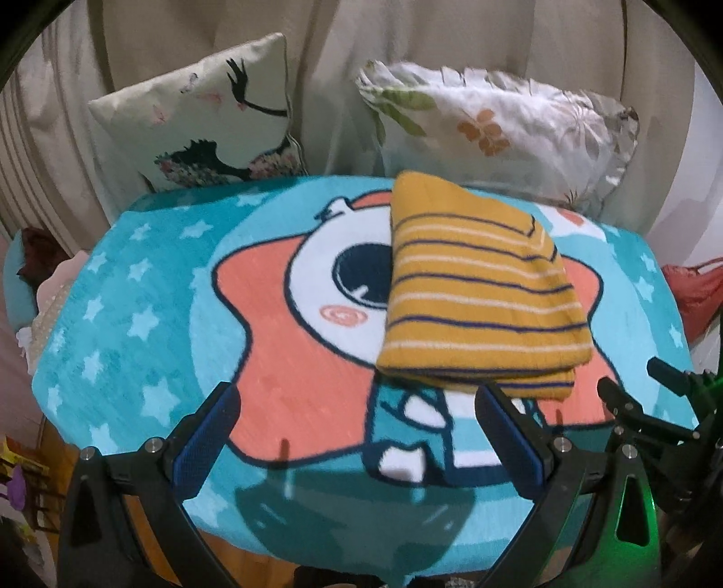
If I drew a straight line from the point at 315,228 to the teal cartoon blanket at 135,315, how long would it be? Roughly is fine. A string stretched from the point at 315,228 to the teal cartoon blanket at 135,315 would measure 27 centimeters.
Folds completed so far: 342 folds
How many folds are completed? 342 folds
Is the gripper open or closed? Wide open
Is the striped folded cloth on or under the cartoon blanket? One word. On
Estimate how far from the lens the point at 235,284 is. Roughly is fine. The distance from the camera to the point at 235,284 is 30 centimeters.
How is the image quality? The image is a little soft and grainy, but the main objects are clear.
